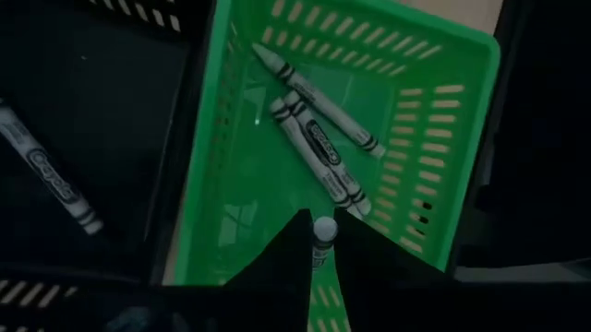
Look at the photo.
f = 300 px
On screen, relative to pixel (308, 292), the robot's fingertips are higher.
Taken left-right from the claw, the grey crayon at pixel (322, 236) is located 2 millimetres to the left.
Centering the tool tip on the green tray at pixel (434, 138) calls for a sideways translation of 56 millimetres to the right.
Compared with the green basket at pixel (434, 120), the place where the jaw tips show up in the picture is lower.
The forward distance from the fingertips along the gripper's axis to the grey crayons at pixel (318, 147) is 59 millimetres.
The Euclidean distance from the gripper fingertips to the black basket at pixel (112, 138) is 113 millimetres.
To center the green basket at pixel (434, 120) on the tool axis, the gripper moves 57 millimetres to the right and 28 millimetres up.
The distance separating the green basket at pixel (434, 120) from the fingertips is 79 millimetres.
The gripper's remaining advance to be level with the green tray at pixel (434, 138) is 44 millimetres.
